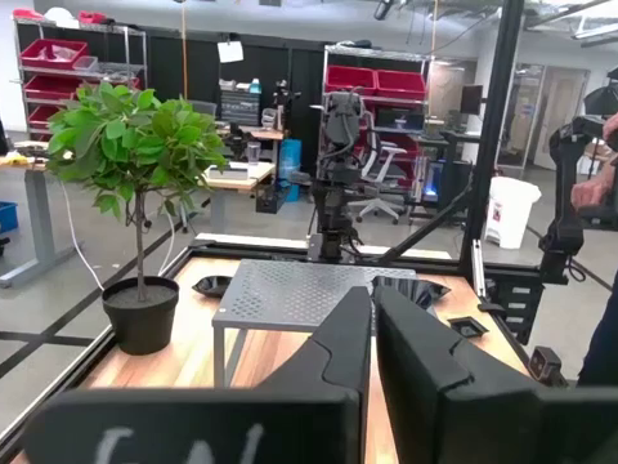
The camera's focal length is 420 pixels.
what is distance of pixel (578, 49) to the camera Answer: 4.67 m
Can you tell how far pixel (71, 254) is from the camera? Answer: 3.05 m
What's the range from the camera to pixel (325, 339)? Answer: 0.07 m
I'd like the distance from the camera to pixel (241, 79). Answer: 4.62 m
Where along the depth axis is pixel (278, 154), counting from the camera? Answer: 4.25 m
Give me the depth of pixel (538, 32). Answer: 4.66 m
